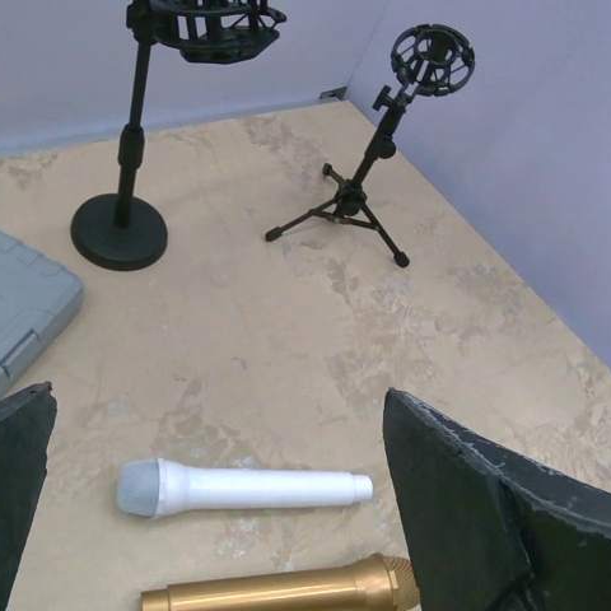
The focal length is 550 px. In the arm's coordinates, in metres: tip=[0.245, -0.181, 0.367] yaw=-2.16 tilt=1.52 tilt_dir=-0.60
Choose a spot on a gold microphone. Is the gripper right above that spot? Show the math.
Gold microphone: pixel (373, 584)
Where the gripper would land: below the picture
Offset right in the picture: about 0.197 m
Offset up in the picture: about 0.029 m
Picture right, in the arm's axes = (cos(yaw), sin(yaw)) = (cos(-2.16), sin(-2.16)) = (-0.556, -0.831)
Picture up, in the arm's axes = (-sin(yaw), cos(yaw)) = (0.831, -0.556)
Move = offset right * picture right + offset up * picture up = 0.197 * (-0.556, -0.831) + 0.029 * (0.831, -0.556) = (-0.085, -0.180) m
Target = tip + move = (0.245, -0.181) + (-0.085, -0.180) = (0.160, -0.361) m
Distance to move = sqrt((-0.085)^2 + (-0.180)^2) = 0.199 m
Lined up (within 0.02 m)? 0.199 >= 0.02, so no
